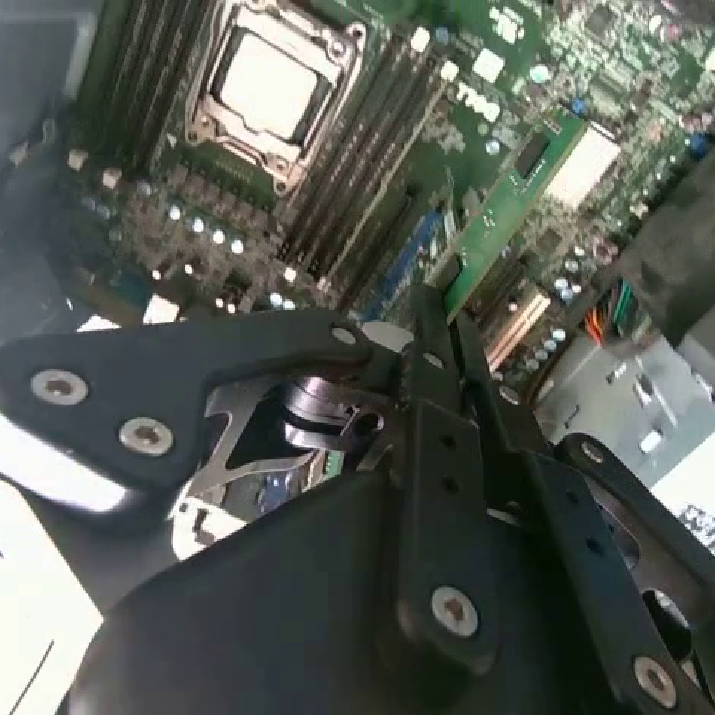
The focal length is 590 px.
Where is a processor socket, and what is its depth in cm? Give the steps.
Position in the image: (274, 81)
Endpoints: (200, 71), (337, 114)
Apparent span = √((337 - 200)² + (114 - 71)²) = 144 px
Physical span ≈ 7.5 cm
Depth = focal length × physical span / apparent span = 590 × 7.5 / 144 = 30.7 cm
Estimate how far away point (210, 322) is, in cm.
10.0
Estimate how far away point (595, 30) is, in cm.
29.8
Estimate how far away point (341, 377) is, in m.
0.115
